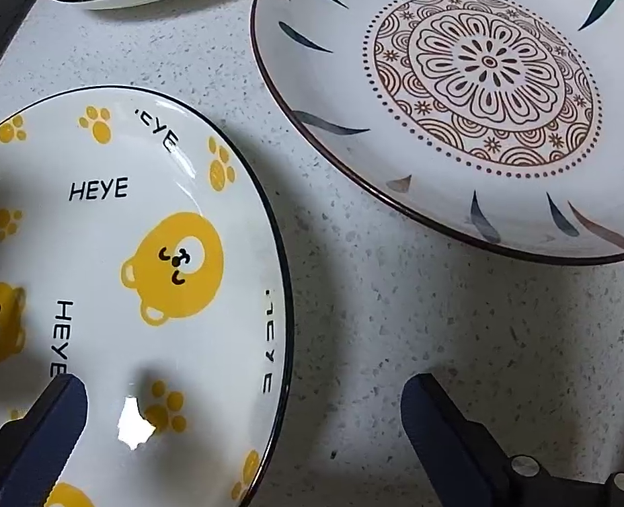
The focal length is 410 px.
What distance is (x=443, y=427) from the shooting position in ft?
0.298

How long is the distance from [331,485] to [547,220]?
0.374 ft

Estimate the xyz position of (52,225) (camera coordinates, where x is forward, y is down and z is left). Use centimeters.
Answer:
(15.4, -1.3, 11.2)

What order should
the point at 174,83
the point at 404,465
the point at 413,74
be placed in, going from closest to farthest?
the point at 404,465, the point at 413,74, the point at 174,83

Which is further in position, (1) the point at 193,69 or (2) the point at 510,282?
(1) the point at 193,69

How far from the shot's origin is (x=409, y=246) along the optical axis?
0.145m

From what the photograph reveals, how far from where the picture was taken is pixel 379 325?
5.47 inches

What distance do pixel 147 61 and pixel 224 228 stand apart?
12.3 cm

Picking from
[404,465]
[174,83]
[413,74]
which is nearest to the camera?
[404,465]

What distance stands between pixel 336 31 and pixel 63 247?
0.491ft

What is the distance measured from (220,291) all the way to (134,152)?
0.068 meters

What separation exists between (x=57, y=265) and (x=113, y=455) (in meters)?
0.083

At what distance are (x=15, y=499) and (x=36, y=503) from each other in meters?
0.011

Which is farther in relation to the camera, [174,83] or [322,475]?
[174,83]

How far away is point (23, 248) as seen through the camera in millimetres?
152

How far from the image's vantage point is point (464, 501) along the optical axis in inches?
2.95

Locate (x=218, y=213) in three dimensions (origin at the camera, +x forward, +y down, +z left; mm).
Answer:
(134, -13, 31)

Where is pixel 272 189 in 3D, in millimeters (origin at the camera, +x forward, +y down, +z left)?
(156, -24, 15)

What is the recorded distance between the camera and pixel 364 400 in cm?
13.2

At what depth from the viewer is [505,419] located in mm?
124

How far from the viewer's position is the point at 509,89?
0.147 meters

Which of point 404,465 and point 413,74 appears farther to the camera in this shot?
point 413,74

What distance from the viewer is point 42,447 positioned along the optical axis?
73mm
